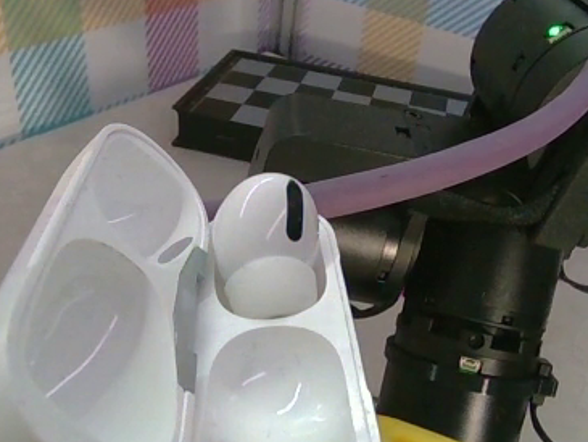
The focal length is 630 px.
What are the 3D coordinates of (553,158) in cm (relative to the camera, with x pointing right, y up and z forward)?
(7.9, 1.9, 19.3)

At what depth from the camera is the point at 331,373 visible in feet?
0.229

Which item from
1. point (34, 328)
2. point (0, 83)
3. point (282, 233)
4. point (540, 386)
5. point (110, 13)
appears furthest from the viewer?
point (110, 13)

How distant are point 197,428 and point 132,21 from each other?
2.310ft

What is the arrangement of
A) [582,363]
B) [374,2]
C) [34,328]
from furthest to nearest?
[374,2]
[582,363]
[34,328]

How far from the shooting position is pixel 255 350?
7.3 centimetres

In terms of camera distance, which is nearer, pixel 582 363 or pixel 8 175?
pixel 582 363

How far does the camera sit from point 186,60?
0.797 meters

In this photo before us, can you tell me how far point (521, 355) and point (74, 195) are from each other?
0.662 feet

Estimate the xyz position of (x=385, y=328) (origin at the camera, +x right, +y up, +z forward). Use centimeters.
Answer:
(6.5, -7.5, 45.0)

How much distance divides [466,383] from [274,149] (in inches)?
4.35

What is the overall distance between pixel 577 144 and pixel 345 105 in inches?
3.14

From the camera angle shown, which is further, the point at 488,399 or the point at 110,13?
the point at 110,13

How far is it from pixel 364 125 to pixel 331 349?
0.513ft

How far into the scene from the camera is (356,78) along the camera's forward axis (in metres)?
0.722

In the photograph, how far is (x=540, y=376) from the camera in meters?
0.246

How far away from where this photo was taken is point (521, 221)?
0.658 feet

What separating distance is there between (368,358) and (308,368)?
1.190 feet

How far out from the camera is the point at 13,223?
0.501m

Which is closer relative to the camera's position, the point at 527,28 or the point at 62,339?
the point at 62,339

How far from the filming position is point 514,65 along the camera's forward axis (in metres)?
0.211

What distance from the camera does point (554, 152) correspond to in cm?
19.2

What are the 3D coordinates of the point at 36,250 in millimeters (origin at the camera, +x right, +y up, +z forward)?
(-25, -3, 60)
